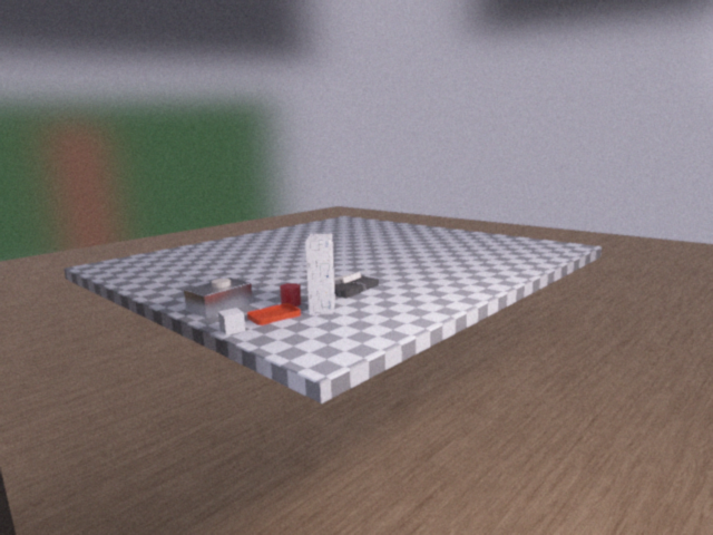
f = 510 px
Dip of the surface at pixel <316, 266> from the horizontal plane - 90°
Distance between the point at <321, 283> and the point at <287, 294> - 0.083 metres
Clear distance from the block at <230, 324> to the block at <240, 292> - 0.068 metres
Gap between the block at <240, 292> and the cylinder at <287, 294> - 0.055 metres
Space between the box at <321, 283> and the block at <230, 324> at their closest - 0.120 metres
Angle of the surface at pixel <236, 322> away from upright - 0°
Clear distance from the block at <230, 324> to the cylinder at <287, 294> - 0.109 metres
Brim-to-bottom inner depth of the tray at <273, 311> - 0.008 metres
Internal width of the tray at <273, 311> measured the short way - 0.048 metres
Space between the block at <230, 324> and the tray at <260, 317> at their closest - 0.025 metres
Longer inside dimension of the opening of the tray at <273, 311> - 0.078 metres
